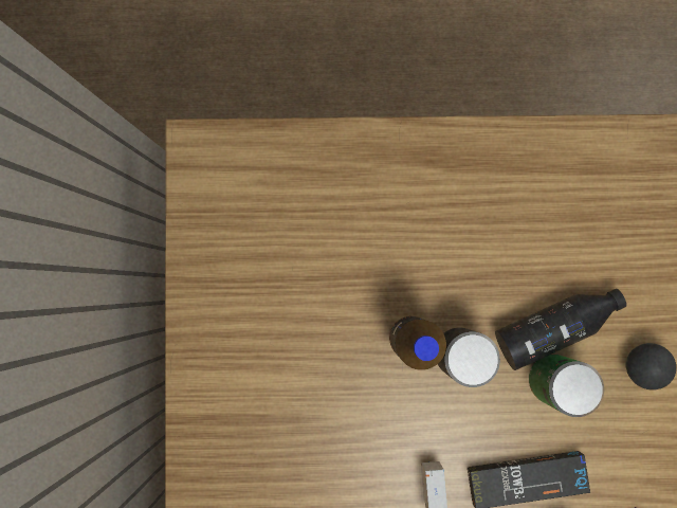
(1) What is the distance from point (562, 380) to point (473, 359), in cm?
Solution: 12.1 cm
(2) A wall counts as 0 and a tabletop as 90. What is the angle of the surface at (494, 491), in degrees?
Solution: 90°
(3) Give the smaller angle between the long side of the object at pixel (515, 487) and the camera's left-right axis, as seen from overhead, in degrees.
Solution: 8°
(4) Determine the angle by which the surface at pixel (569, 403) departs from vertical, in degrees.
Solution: 90°
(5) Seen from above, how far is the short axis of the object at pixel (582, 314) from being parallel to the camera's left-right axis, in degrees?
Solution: 66°
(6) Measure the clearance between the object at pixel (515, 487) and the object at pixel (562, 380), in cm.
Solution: 7.2 cm
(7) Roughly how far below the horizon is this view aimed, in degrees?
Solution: 87°
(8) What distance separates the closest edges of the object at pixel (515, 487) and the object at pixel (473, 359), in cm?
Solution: 13.1 cm
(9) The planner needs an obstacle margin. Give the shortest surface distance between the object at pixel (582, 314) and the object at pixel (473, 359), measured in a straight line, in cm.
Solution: 2.1 cm
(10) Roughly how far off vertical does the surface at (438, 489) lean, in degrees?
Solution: 90°
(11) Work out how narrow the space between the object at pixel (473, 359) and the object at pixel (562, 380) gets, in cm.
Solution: 7.0 cm
